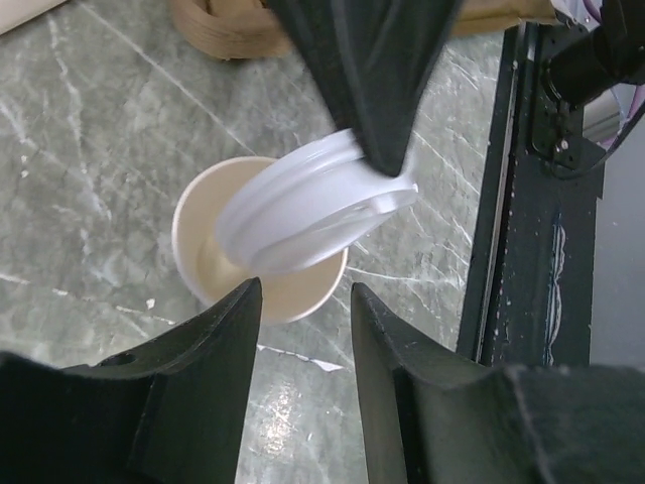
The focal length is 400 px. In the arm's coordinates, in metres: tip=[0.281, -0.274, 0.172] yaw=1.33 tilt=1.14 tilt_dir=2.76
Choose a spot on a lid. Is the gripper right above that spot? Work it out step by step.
Lid: pixel (318, 199)
Spot straight below the gripper: (278, 303)
Offset right in the image: about -0.003 m
Offset up in the image: about 0.027 m
Image right, in the arm's axes = (cos(yaw), sin(yaw)) = (cos(1.33), sin(1.33)) = (0.238, 0.971)
Image up, in the arm's axes = (-sin(yaw), cos(yaw)) = (-0.971, 0.238)
Move = offset right * image right + offset up * image up = -0.003 * (0.238, 0.971) + 0.027 * (-0.971, 0.238) = (-0.027, 0.004) m
New position = tip + move = (0.281, -0.274) + (-0.027, 0.004) = (0.254, -0.270) m
Length of the move = sqrt((-0.027)^2 + 0.004^2) = 0.027 m
Lined up (within 0.02 m)? 0.027 >= 0.02, so no
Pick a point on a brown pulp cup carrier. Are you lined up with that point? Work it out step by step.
Brown pulp cup carrier: pixel (227, 29)
Spot straight below the gripper: (278, 303)
Offset right in the image: about -0.036 m
Offset up in the image: about 0.181 m
Image right, in the arm's axes = (cos(yaw), sin(yaw)) = (cos(1.33), sin(1.33)) = (0.238, 0.971)
Image up, in the arm's axes = (-sin(yaw), cos(yaw)) = (-0.971, 0.238)
Move = offset right * image right + offset up * image up = -0.036 * (0.238, 0.971) + 0.181 * (-0.971, 0.238) = (-0.184, 0.008) m
New position = tip + move = (0.281, -0.274) + (-0.184, 0.008) = (0.097, -0.266) m
Length of the move = sqrt((-0.184)^2 + 0.008^2) = 0.184 m
Lined up (within 0.02 m)? 0.184 >= 0.02, so no
